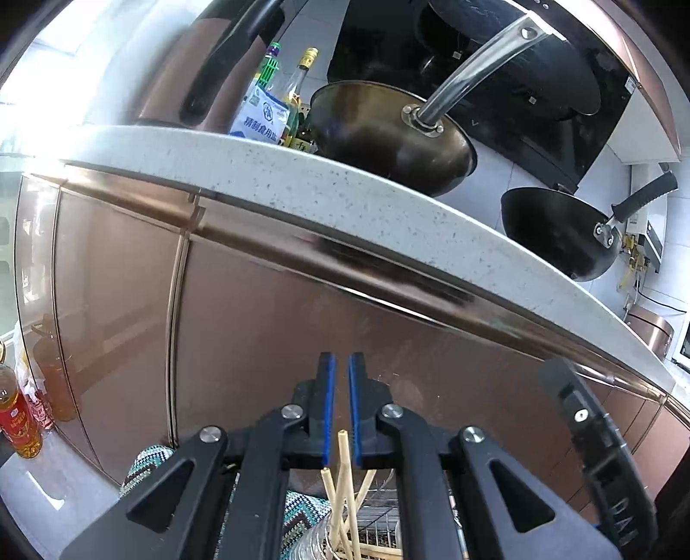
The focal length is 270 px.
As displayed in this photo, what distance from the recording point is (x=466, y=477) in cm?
5.2

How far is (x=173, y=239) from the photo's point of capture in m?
0.188

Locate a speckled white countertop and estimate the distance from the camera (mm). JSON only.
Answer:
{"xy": [345, 194], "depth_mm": 170}

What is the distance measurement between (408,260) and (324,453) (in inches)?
5.69

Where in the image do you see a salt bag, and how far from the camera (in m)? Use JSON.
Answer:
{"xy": [263, 116], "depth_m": 0.372}

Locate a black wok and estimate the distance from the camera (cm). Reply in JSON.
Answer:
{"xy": [560, 232], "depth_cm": 36.4}

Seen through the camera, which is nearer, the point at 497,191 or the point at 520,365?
the point at 520,365

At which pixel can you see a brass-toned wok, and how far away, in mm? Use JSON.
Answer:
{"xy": [388, 133], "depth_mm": 333}

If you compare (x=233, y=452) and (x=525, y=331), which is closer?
(x=233, y=452)

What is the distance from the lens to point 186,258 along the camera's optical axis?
19.2cm

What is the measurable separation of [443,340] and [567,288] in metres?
0.134

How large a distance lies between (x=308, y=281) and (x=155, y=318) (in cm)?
15.7

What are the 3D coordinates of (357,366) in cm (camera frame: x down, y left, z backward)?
(3.4, -0.7, -11.4)

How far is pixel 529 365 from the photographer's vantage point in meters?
0.203

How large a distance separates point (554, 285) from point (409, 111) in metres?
0.275

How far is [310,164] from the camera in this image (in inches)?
6.51

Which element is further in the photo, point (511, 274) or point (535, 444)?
point (535, 444)

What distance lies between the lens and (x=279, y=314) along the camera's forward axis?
0.199 metres

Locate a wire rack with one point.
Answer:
[380, 536]

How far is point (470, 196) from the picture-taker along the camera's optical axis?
711 millimetres

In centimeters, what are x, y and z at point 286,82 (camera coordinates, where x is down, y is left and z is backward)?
(-44.8, 11.9, -43.3)

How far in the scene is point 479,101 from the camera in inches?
21.40
